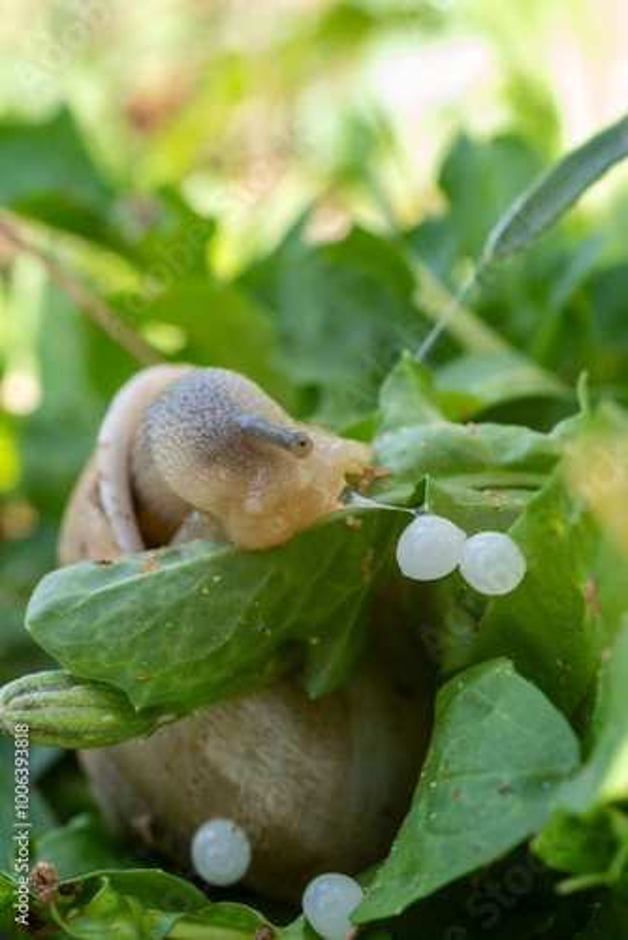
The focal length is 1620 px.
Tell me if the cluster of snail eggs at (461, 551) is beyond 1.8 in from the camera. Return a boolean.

true

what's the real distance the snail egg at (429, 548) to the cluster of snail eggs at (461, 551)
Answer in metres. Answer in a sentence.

The snail egg at (429, 548) and the cluster of snail eggs at (461, 551) sit about 0.002 m from each other.

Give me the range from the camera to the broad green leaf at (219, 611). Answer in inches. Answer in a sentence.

From the lens, the broad green leaf at (219, 611) is about 4.6 in away.

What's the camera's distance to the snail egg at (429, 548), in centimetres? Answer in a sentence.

The distance between the lens and the snail egg at (429, 548) is 11.2 cm.

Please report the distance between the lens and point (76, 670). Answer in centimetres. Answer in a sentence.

The depth of point (76, 670) is 11.5 cm.

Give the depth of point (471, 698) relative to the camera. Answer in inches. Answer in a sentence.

The z-distance from the camera to point (471, 698) is 4.3 in.

